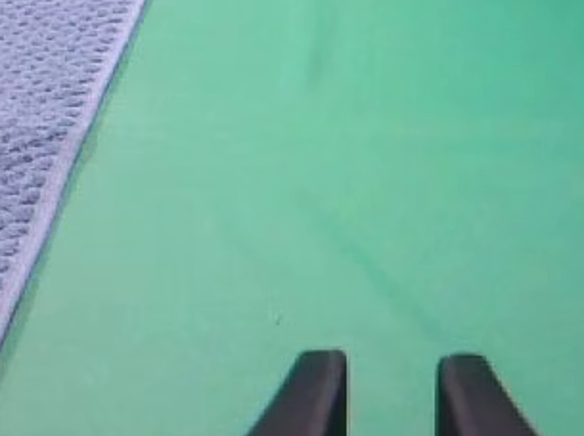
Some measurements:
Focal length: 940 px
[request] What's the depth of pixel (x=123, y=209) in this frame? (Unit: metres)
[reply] 0.353
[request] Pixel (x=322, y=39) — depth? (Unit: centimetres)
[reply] 44.2
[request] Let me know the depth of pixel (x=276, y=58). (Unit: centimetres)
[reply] 43.0
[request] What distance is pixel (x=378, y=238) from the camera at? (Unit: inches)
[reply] 13.2
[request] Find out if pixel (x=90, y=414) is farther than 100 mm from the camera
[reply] Yes.
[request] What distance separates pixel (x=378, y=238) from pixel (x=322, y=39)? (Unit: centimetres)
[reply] 14.2
